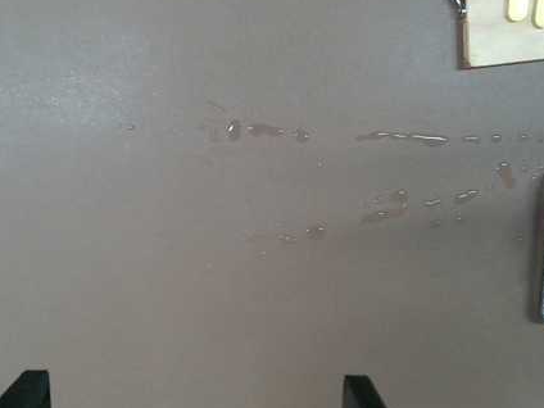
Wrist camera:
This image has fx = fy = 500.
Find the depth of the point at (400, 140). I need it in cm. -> about 63.1 cm
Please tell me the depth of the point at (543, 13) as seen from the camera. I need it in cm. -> about 59.8 cm
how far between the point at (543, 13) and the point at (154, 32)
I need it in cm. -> about 44.9 cm
